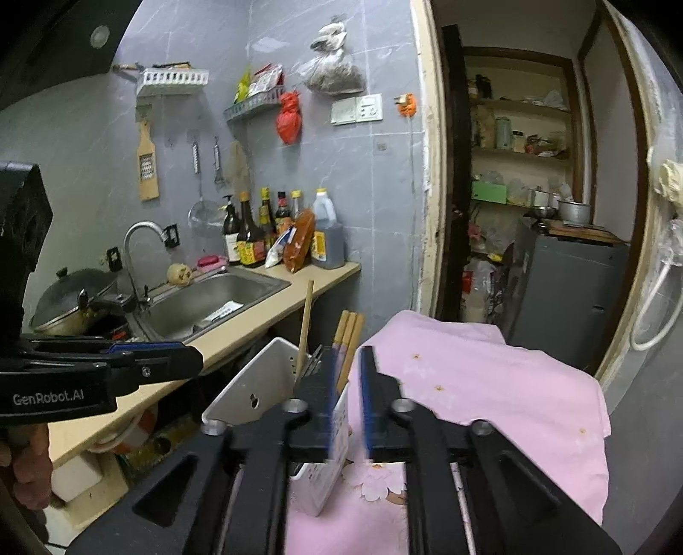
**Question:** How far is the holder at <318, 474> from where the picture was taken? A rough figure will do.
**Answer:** 18 cm.

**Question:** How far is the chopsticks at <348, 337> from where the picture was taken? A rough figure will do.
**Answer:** 24 cm.

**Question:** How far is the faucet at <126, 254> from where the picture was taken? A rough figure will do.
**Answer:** 56 cm.

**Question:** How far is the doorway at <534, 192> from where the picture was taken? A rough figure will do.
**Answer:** 134 cm.

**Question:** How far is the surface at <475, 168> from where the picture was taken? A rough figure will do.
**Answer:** 161 cm.

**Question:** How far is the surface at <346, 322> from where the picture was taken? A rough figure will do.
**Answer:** 24 cm.

